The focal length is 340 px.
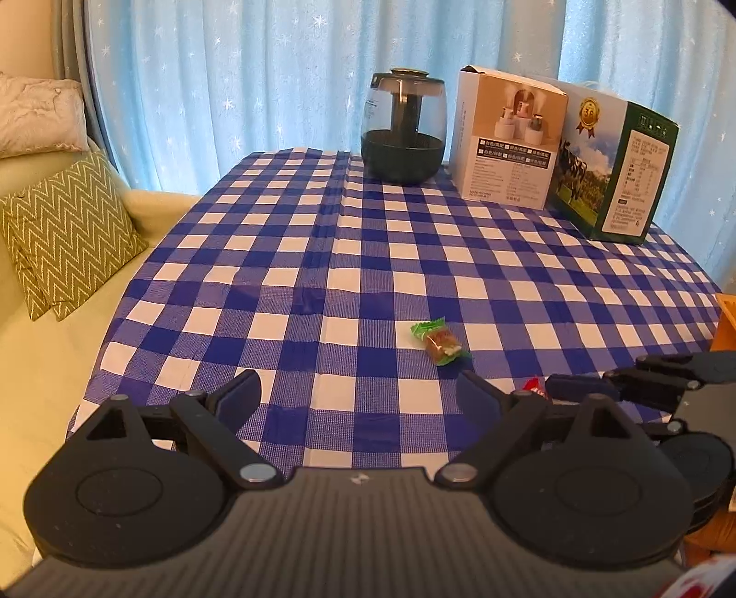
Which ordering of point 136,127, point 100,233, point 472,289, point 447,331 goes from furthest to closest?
point 136,127 → point 100,233 → point 472,289 → point 447,331

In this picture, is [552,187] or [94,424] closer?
[94,424]

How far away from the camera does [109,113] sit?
2.725 ft

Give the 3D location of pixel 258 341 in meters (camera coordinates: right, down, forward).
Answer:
(-0.074, 0.037, 0.244)

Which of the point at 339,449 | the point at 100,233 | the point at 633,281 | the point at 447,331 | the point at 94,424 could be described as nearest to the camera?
the point at 94,424

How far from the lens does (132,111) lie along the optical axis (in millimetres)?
851

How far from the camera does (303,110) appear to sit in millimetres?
756

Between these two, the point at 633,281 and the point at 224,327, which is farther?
the point at 633,281

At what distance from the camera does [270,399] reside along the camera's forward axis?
0.679 feet

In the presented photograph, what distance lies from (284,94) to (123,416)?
85.3 centimetres

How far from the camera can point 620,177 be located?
33.5 centimetres

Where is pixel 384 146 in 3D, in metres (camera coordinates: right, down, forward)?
(0.037, -0.204, 0.454)

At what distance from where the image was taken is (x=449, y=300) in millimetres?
288

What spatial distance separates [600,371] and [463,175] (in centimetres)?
32.8

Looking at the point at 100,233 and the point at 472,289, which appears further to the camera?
the point at 100,233

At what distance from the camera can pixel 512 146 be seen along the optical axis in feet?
1.33

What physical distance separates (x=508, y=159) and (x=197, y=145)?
2.865 ft

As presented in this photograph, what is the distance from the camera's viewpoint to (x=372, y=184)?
0.48 metres

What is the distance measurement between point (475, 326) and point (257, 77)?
2.629ft

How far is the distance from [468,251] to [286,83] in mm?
661

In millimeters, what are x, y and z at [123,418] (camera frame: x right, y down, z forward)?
(-62, 34, 71)

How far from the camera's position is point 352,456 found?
7.14 inches

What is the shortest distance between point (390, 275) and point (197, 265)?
0.608 feet
